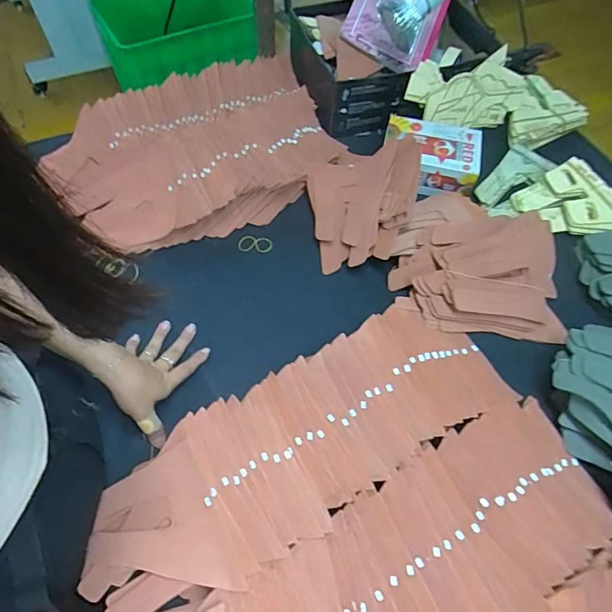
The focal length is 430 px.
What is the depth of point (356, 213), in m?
0.645
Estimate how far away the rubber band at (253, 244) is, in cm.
68.6
